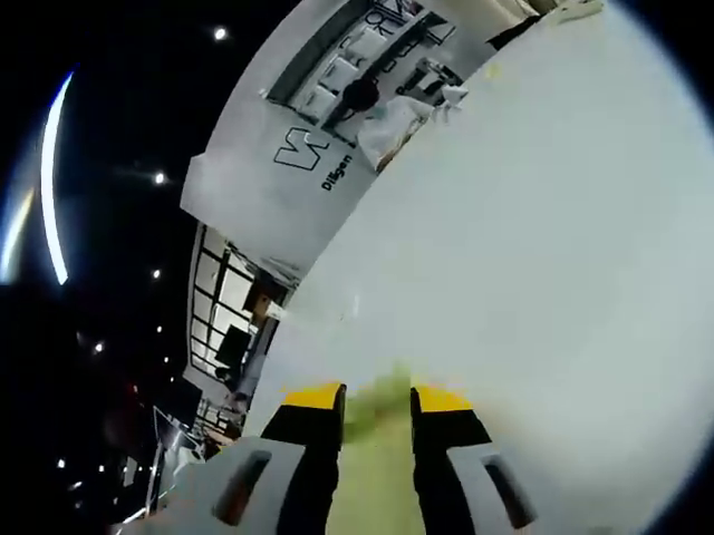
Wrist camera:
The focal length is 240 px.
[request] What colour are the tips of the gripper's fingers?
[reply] Yellow-orange
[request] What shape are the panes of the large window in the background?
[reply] Rectangular
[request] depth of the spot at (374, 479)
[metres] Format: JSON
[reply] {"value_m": 0.118}
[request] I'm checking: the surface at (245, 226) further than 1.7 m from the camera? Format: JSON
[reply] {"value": true}
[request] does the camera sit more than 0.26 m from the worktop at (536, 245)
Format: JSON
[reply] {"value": false}
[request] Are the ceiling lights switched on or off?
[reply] The ceiling lights are switched on.
